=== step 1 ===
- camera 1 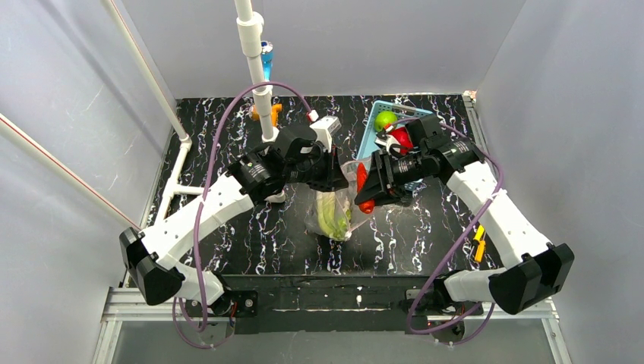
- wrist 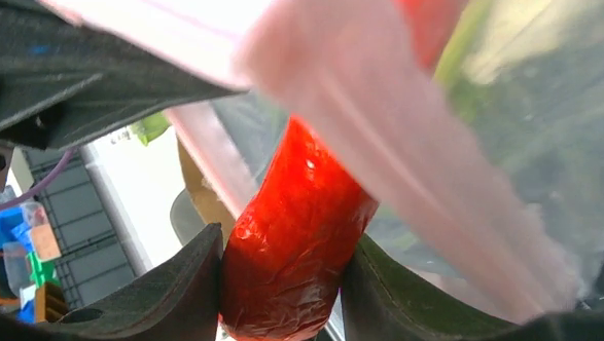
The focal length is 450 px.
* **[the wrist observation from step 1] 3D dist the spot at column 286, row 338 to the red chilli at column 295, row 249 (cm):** 3.1
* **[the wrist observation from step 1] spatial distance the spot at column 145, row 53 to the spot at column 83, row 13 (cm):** 1.6
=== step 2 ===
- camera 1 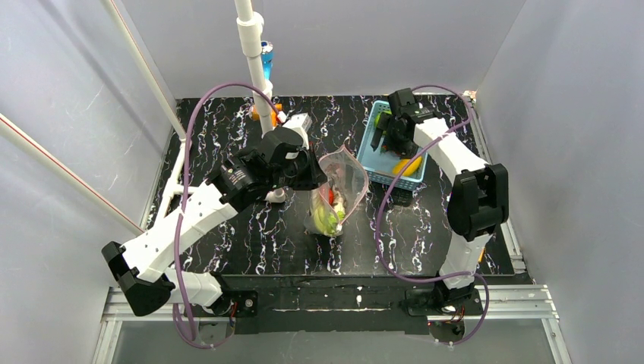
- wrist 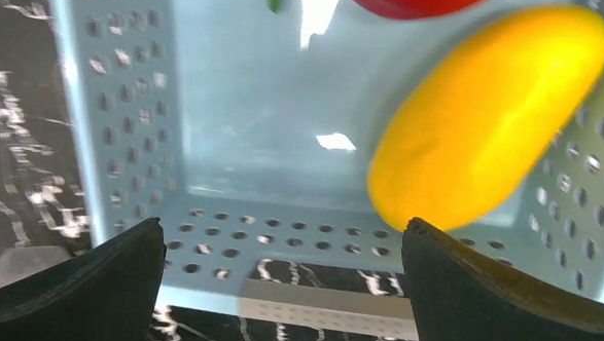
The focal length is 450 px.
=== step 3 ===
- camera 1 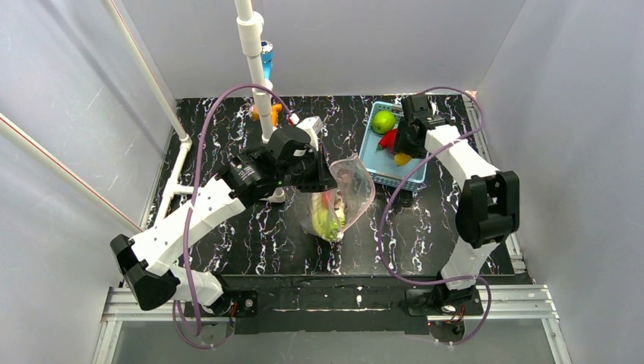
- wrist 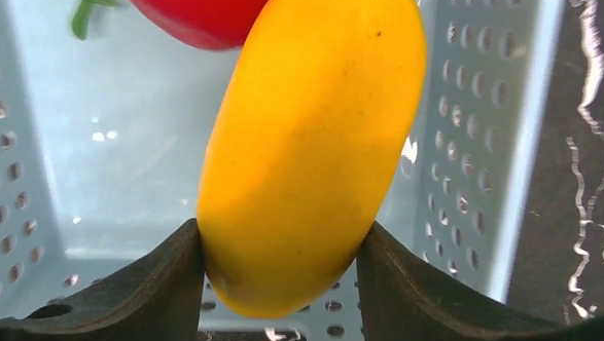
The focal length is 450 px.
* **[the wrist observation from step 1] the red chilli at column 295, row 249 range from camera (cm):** 10.4
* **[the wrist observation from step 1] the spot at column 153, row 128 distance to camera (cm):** 107.8
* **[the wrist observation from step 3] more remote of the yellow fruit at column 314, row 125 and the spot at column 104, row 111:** spot at column 104, row 111
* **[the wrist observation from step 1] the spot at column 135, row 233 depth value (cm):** 250.0
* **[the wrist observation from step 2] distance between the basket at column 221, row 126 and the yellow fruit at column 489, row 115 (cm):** 14.0
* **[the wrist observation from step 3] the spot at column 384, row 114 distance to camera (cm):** 10.5
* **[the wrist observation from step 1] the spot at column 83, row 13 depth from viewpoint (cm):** 10.0
